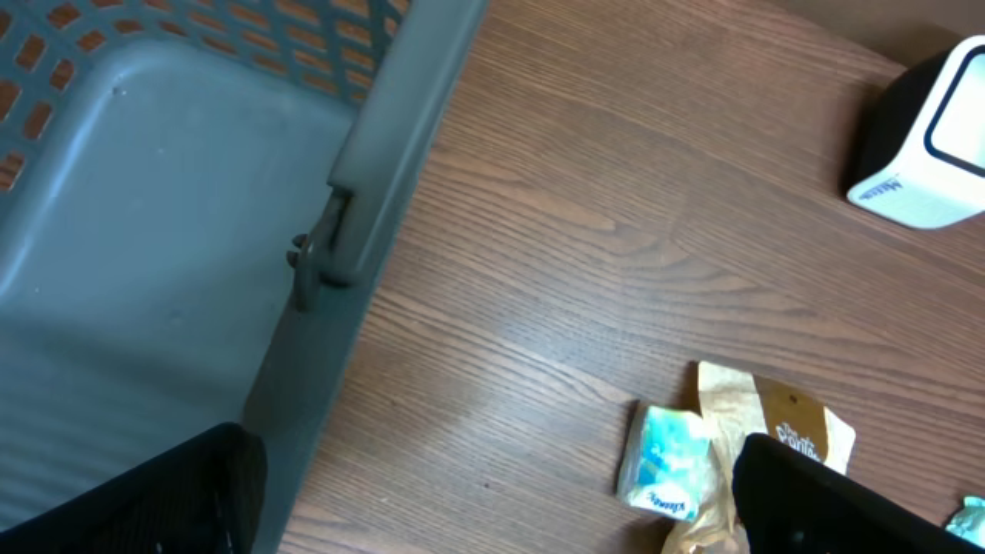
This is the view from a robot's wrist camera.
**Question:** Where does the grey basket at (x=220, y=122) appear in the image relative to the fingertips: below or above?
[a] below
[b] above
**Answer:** [b]

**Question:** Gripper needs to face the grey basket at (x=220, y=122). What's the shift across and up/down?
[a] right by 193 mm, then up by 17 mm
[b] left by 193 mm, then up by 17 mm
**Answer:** [b]

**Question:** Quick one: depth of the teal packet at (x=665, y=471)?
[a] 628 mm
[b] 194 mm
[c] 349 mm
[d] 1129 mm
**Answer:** [c]

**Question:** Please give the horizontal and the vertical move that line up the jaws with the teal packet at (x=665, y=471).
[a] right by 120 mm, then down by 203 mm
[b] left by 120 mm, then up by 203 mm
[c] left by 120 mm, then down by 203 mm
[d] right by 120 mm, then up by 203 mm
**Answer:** [a]

